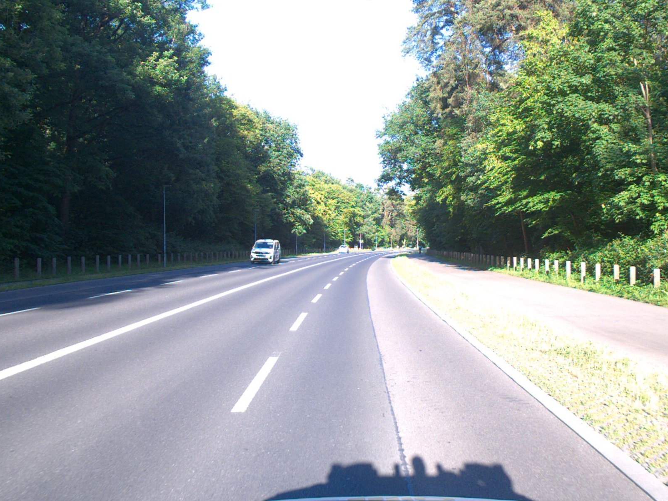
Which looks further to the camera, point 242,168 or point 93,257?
point 242,168

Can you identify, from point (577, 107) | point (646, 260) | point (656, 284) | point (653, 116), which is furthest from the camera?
point (653, 116)

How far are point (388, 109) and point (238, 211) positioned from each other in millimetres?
19367

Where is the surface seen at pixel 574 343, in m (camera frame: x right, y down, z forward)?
(3.60, 1.33, 9.94)

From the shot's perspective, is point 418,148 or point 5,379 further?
point 418,148

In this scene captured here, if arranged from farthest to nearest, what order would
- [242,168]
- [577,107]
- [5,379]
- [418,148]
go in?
[242,168] > [418,148] > [577,107] > [5,379]

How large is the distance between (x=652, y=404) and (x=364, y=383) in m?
2.99

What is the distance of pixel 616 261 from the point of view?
23.4 metres

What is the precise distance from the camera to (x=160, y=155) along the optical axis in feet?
139

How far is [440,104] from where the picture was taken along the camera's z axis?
56.2m

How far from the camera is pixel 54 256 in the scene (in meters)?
34.5

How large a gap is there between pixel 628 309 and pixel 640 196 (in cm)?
677

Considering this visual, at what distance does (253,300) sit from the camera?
58.6ft

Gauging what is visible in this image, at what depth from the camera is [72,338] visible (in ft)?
35.0

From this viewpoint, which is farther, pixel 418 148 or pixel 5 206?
pixel 418 148

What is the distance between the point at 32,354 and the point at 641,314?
12122 millimetres

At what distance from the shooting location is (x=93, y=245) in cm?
4292

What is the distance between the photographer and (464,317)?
14475 mm

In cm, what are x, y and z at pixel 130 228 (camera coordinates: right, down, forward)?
(-1331, -137, 4490)

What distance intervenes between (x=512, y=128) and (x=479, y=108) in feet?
30.5

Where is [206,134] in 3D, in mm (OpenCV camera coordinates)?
(-8547, -7413, 45460)

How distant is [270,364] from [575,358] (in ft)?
13.4

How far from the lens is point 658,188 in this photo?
25287 millimetres
